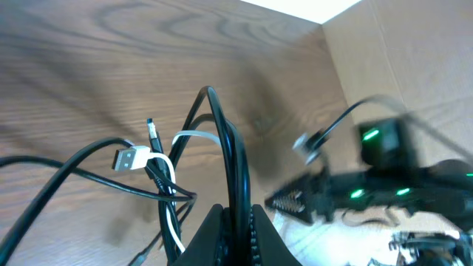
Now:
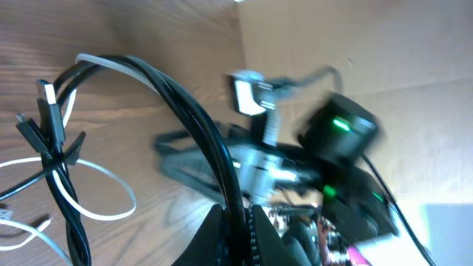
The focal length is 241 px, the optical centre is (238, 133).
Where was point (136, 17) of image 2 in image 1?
[237, 61]
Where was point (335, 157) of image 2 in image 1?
moved
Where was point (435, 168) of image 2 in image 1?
out of view
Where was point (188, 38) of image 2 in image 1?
[281, 69]
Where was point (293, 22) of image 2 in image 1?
[387, 26]
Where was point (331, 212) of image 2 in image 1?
moved
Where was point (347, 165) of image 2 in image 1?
moved
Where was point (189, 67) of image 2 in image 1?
[285, 94]
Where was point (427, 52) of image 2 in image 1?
out of view
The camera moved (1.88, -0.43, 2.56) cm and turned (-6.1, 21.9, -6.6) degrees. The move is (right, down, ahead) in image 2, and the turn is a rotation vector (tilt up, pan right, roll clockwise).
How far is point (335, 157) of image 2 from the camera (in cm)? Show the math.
Match in image 1: it moved, so can't triangulate
Estimated depth ~ 25.4 cm
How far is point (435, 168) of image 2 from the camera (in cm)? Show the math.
Match in image 1: out of view, so can't triangulate
Estimated depth ~ 78.5 cm
